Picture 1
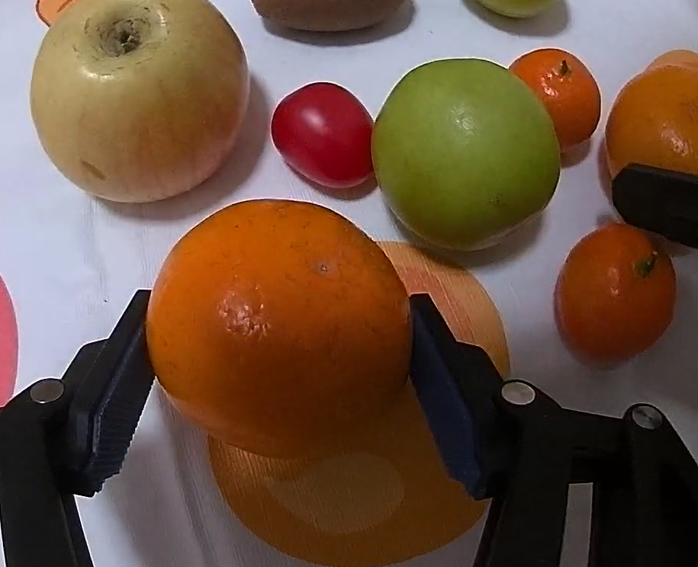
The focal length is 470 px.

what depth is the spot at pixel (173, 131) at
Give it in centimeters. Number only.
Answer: 11.5
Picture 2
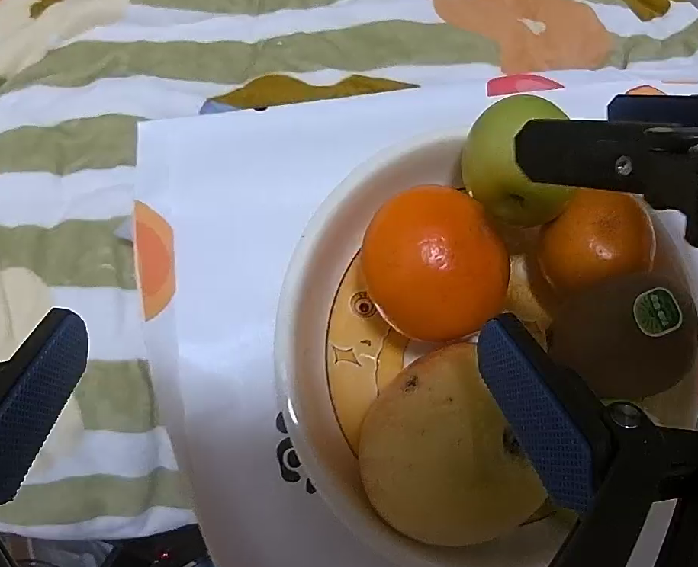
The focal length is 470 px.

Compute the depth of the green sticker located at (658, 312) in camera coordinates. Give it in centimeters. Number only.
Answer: 14.1
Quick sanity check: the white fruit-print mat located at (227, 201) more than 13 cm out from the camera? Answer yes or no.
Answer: yes
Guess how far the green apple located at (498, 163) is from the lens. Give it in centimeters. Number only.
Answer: 16.9
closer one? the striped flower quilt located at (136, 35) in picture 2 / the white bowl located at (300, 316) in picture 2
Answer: white bowl
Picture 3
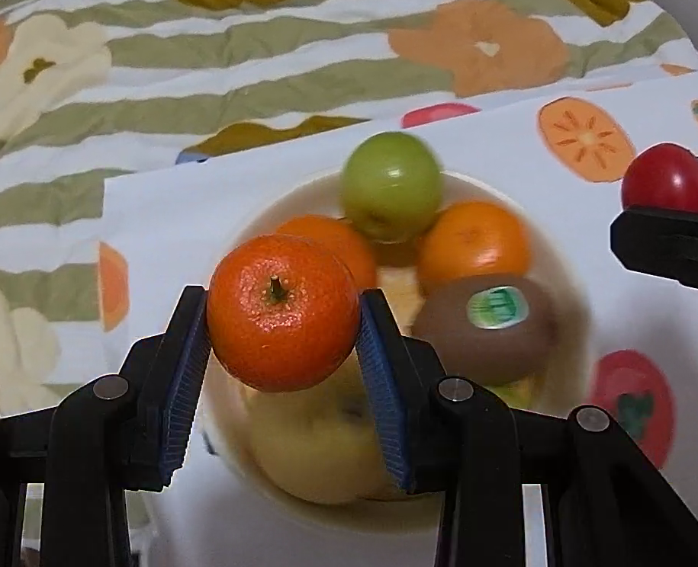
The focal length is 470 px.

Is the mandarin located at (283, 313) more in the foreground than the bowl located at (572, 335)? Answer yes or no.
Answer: yes
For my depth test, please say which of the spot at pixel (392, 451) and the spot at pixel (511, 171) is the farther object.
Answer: spot at pixel (511, 171)
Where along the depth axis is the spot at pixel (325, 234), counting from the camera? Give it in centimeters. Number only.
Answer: 21.4
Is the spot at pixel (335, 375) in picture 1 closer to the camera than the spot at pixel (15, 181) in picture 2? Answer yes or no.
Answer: yes
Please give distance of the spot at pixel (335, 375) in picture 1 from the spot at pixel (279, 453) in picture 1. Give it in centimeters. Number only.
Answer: 2.2
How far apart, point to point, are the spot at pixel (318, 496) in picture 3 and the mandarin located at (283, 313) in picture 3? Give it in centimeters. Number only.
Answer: 10.8
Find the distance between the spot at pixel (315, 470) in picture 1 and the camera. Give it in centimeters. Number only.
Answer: 12.3
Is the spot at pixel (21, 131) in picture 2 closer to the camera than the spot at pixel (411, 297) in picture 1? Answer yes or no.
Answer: no
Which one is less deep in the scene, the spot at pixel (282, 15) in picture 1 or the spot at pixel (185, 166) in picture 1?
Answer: spot at pixel (185, 166) in picture 1
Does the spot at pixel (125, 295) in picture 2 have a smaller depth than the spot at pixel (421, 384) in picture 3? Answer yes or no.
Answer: no
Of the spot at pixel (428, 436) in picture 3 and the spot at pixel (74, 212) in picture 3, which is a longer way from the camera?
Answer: spot at pixel (74, 212) in picture 3
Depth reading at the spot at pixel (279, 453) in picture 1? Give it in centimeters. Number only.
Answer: 9.4
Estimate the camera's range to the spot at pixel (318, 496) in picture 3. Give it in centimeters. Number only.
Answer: 17.5
